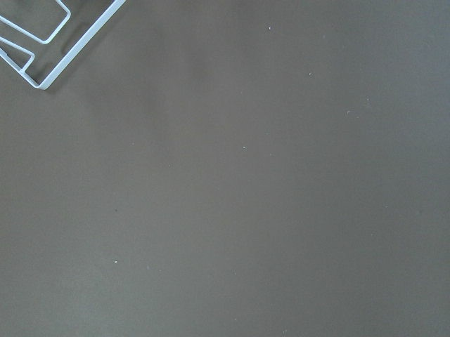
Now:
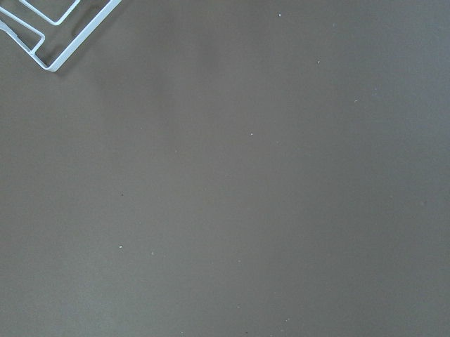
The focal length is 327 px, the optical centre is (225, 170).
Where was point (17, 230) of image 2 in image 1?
[13, 247]
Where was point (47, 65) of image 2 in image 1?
[37, 83]
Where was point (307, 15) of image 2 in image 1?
[297, 27]
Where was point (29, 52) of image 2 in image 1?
[19, 70]
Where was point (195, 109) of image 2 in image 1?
[186, 123]
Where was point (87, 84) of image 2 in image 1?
[78, 101]
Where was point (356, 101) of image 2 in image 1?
[348, 112]
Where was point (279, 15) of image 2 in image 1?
[269, 27]
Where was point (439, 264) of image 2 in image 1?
[435, 273]
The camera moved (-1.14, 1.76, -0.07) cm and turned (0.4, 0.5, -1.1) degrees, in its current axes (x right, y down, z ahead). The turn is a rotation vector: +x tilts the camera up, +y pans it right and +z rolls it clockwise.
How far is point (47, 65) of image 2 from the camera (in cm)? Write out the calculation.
Match in image 1: (37, 83)
Lens distortion: small
Corrected for the turn = (37, 83) rotated by (-0.4, -0.5, 1.1) degrees = (35, 81)
Disparity in y = 81 - 65 = 16 px
Pixels from centre = 81 - 170 = -89 px
Depth = (focal length * move down - pixels from centre * move ahead) / disparity = (327 * 1.76 - (-89) * (-0.07)) / 16 = (575.52 - 6.23) / 16 = 569.29 / 16 = 35.6 cm
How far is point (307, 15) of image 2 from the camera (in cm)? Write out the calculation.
Match in image 1: (297, 27)
Lens distortion: small
Corrected for the turn = (297, 27) rotated by (-0.4, -0.5, 1.1) degrees = (296, 31)
Disparity in y = 31 - 15 = 16 px
Pixels from centre = 31 - 170 = -139 px
Depth = (focal length * move down - pixels from centre * move ahead) / disparity = (327 * 1.76 - (-139) * (-0.07)) / 16 = (575.52 - 9.73) / 16 = 565.79 / 16 = 35.4 cm
